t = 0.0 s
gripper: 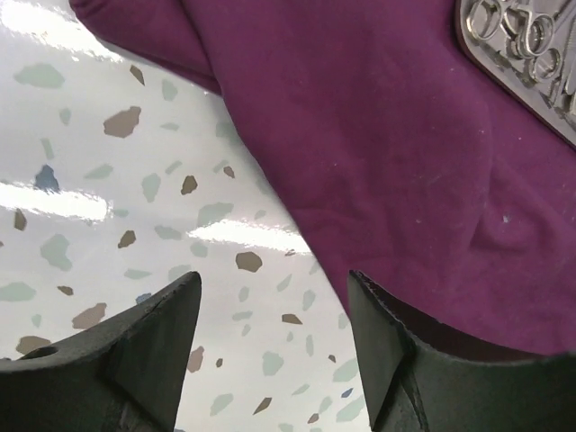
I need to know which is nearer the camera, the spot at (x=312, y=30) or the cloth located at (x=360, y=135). The spot at (x=312, y=30).
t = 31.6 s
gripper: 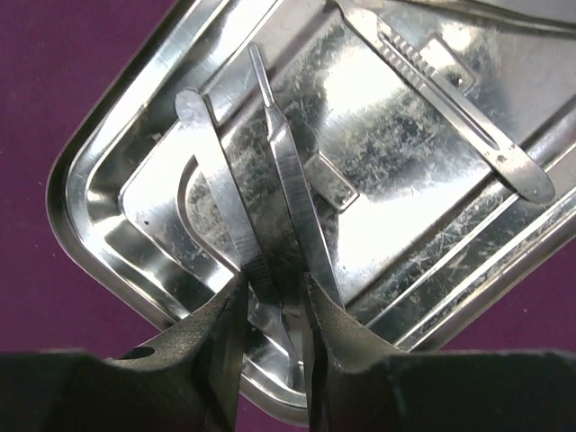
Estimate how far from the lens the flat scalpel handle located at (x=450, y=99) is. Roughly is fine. 132 mm.
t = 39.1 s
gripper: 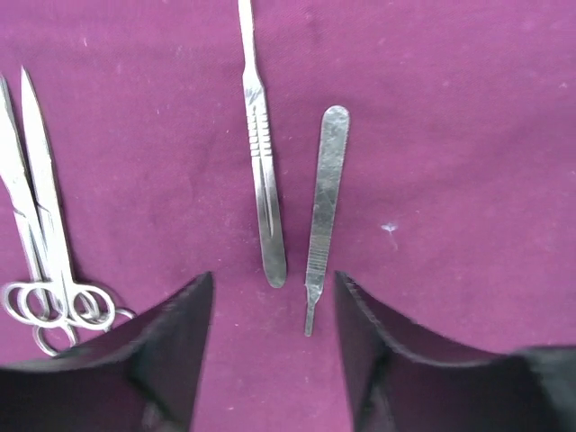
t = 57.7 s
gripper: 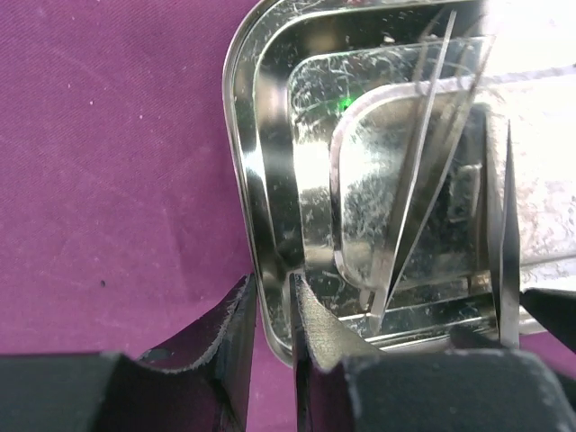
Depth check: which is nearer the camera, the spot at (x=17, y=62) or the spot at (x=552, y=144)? The spot at (x=17, y=62).
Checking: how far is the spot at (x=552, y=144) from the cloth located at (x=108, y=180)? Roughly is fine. 181 mm.
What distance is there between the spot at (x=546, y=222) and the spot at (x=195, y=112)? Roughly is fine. 163 mm.
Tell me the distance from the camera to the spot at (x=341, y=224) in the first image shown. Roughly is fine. 252 mm.
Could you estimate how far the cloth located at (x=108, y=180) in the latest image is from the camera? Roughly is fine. 130 mm.
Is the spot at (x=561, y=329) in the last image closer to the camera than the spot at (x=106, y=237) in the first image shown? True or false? True.
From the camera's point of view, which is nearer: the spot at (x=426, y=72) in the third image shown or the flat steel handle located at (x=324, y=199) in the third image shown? The spot at (x=426, y=72) in the third image shown.
